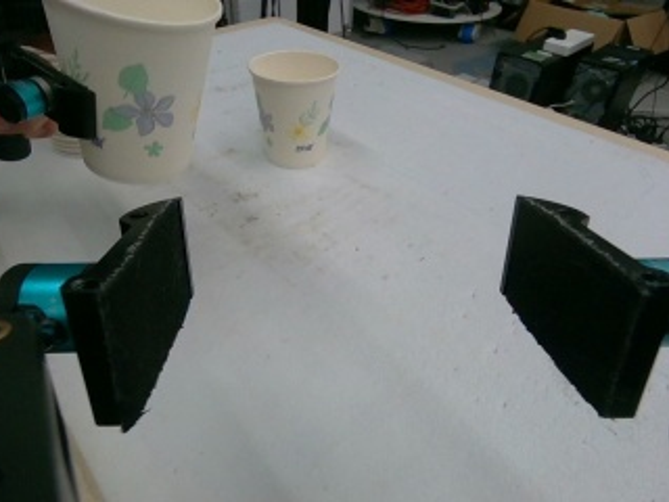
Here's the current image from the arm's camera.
Please report the distance between the lens and the point at 368,149. Answer in cm.
Answer:
42.7
Can you tell me whether the point at 463,352 or the point at 30,185 is closer to the camera?
Answer:
point at 463,352
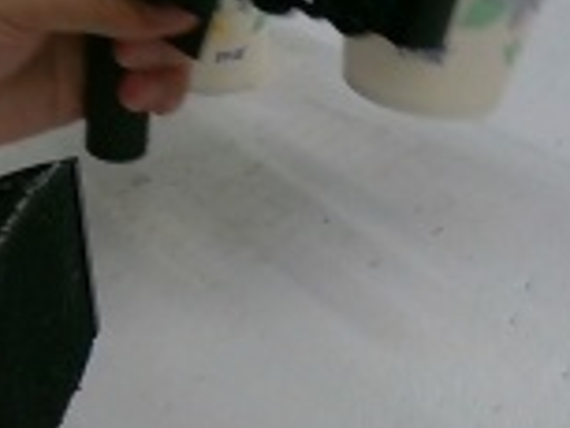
Please report the distance between the lens and the point at 560,199. Answer in cm.
Answer:
32.9
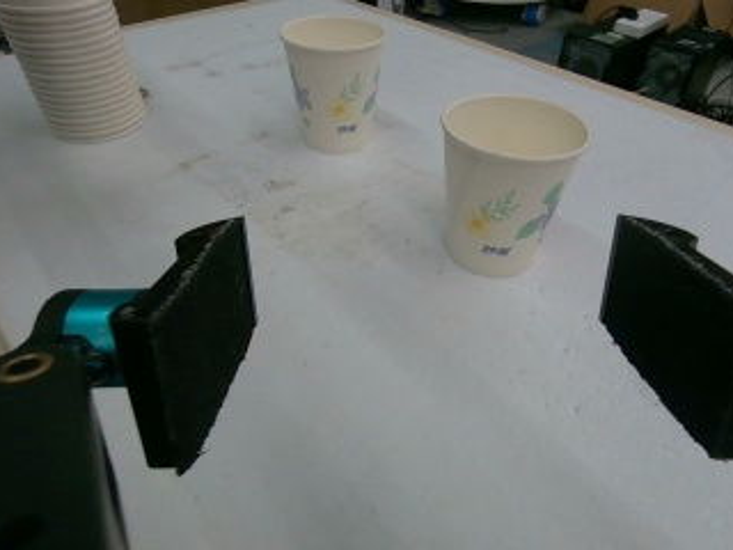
Please report the distance between the lens and the point at 145,500. Answer in cm.
Answer:
19.0
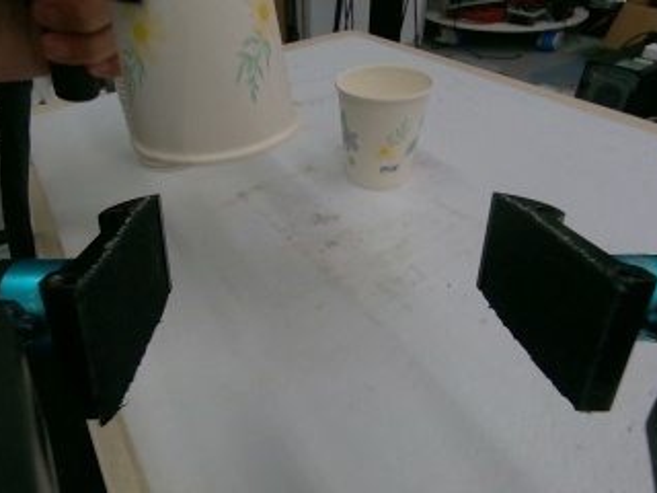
Please report the distance between the lens and the point at 306,457. Answer in cm.
Answer:
20.1
